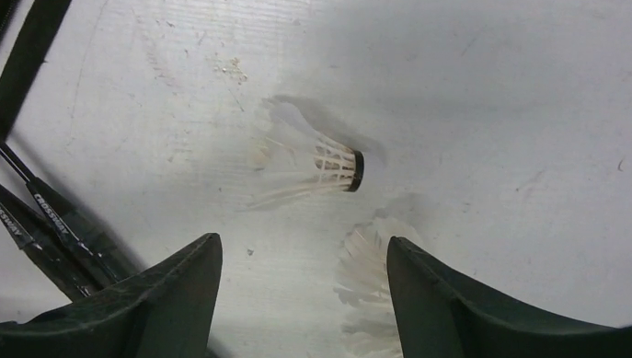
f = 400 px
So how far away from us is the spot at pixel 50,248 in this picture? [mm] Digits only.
268
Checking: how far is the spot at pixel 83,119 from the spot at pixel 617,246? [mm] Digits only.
377
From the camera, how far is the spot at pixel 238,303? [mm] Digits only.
307
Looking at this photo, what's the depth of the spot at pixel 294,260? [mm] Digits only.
292
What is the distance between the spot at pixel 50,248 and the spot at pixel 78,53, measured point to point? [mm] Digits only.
132
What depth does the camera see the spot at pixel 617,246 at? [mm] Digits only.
281
